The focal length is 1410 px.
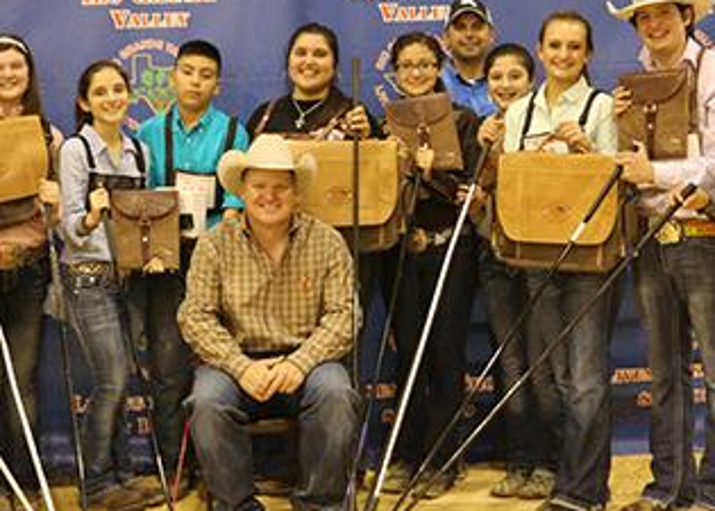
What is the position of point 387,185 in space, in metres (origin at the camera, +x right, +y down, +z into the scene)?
(0.10, -0.25, 5.08)

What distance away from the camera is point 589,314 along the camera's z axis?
16.6 feet

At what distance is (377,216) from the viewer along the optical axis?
16.7ft

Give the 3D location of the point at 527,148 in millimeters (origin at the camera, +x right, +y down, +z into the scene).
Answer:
(595, -375, 5011)

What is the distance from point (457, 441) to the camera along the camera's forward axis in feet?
19.2

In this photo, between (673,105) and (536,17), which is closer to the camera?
(673,105)

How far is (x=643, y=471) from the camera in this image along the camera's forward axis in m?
5.97

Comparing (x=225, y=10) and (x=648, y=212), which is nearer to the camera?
(x=648, y=212)

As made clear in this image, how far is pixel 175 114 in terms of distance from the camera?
540 centimetres

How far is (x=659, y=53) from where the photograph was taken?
4937 millimetres

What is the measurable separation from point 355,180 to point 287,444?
5.10ft

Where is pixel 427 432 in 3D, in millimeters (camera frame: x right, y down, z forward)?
(278, 705, 5650)

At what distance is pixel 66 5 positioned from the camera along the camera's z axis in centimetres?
592

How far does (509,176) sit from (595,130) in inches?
14.6

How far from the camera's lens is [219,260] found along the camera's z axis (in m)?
4.73

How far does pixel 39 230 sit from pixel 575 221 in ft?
6.30

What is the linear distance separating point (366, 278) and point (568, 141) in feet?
3.29

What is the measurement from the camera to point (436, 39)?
5808 mm

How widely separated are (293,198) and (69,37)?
67.9 inches

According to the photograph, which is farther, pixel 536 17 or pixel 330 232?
pixel 536 17

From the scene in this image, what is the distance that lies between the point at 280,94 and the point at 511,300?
137 cm
